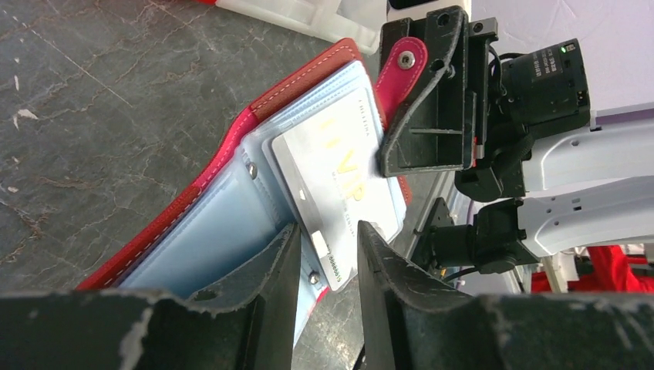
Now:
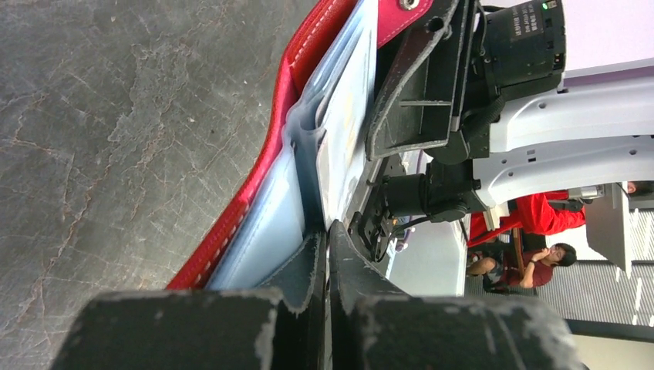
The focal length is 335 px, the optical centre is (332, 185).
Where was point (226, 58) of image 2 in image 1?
hidden
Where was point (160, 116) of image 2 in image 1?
hidden
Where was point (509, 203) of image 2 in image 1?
[577, 265]
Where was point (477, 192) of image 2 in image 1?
[523, 242]
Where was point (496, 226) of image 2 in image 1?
[563, 290]
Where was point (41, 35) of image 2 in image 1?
[166, 103]
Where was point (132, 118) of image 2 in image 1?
hidden
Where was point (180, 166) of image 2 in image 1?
hidden
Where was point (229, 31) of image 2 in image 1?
hidden
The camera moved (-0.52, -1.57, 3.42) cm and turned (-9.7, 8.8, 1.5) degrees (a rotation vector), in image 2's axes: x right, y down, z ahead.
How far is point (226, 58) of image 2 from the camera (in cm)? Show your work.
In image 1: hidden, so can't triangulate
Estimated depth ≈ 28.0 cm
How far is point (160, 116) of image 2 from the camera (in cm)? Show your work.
In image 1: hidden, so can't triangulate
Estimated depth ≈ 22.4 cm
